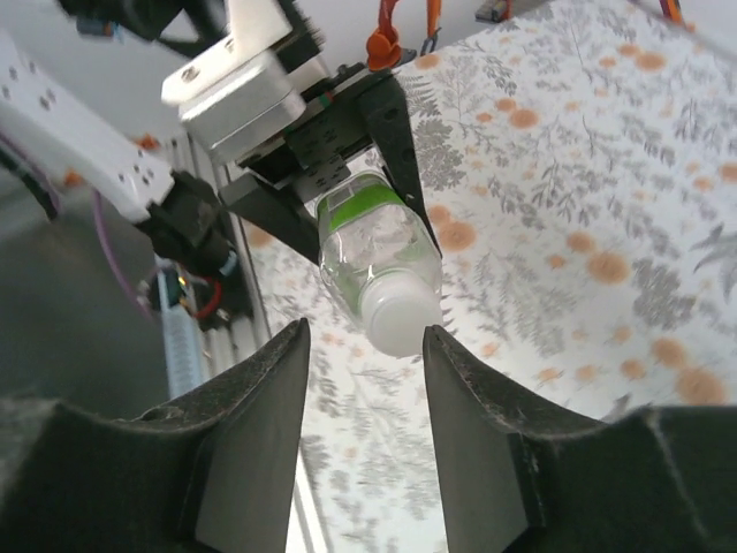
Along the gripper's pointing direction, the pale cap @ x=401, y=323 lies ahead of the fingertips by 2 centimetres.
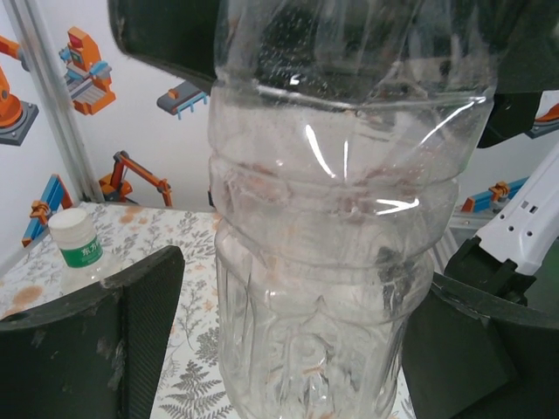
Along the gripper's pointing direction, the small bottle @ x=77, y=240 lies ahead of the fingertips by 13 centimetres.
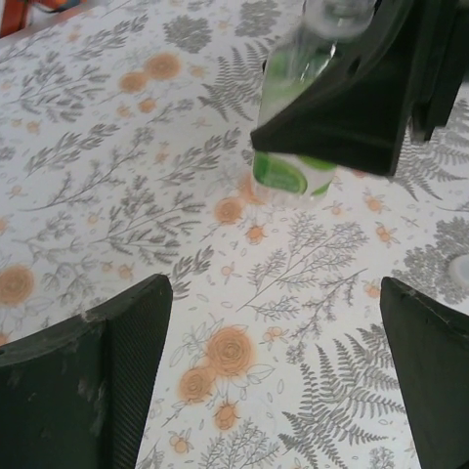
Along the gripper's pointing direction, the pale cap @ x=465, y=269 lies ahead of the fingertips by 14 centimetres.
